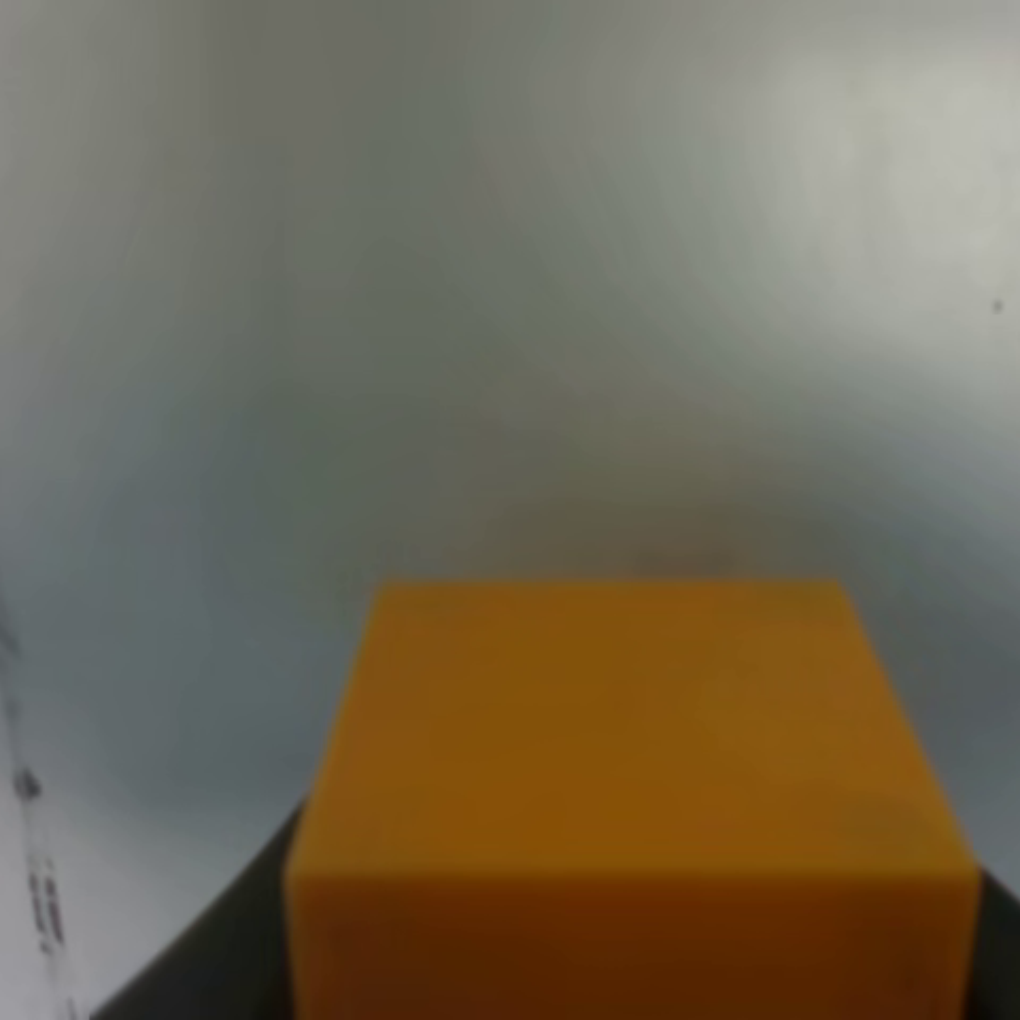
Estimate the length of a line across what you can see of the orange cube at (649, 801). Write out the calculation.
Physical span ≈ 3.8 cm
Endpoints: (309, 801), (944, 801)
Span in the image = 944 - 309 = 635 px
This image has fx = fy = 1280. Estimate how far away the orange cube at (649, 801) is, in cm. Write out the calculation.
Distance from the camera = focal length · physical span / span in the image = 1280 · 3.8 / 635 = 7.7 cm
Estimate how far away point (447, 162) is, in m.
0.12
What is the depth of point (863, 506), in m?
0.13
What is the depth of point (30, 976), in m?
0.16
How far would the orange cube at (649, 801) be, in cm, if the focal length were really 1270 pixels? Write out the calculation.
Distance from the camera = focal length · physical span / span in the image = 1270 · 3.8 / 635 = 7.6 cm
